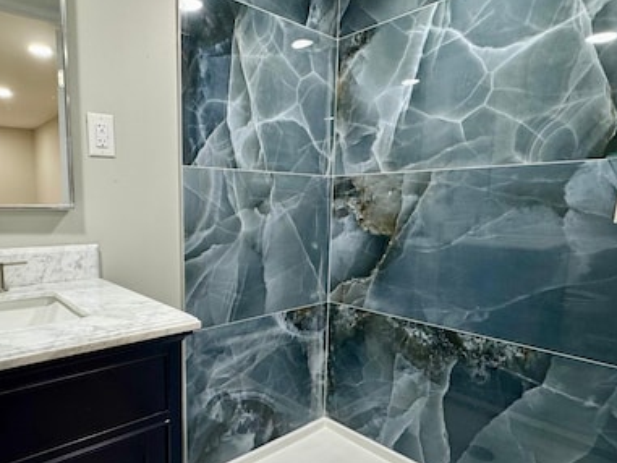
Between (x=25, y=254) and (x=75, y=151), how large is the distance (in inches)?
13.1

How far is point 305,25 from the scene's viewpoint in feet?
5.99

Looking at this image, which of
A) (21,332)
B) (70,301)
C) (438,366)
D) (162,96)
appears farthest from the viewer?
(438,366)

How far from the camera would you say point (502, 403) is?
154 centimetres

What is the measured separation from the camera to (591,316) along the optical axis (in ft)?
4.55

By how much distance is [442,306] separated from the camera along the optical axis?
5.50 ft

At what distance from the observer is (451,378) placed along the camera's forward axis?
1.65 metres

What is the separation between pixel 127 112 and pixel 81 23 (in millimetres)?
262

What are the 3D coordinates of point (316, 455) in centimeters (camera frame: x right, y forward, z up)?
(2, 181, -99)

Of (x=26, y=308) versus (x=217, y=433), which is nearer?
(x=26, y=308)

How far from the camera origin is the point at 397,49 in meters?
1.80

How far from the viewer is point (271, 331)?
177 centimetres

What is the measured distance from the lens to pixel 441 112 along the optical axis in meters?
1.68

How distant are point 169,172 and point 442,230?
1.01 metres

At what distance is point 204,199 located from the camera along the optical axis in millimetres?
1492

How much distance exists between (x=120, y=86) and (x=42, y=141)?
0.97ft

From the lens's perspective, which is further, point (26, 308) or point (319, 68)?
point (319, 68)

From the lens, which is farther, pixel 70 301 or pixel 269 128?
pixel 269 128

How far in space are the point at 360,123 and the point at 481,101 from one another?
47 cm

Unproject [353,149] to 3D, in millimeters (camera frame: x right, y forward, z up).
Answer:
(169, 1921, 342)

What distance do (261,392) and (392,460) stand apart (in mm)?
617

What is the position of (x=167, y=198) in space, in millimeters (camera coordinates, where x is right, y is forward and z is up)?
(-487, 1379, 109)

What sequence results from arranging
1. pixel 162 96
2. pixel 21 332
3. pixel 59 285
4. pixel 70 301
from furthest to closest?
pixel 162 96
pixel 59 285
pixel 70 301
pixel 21 332
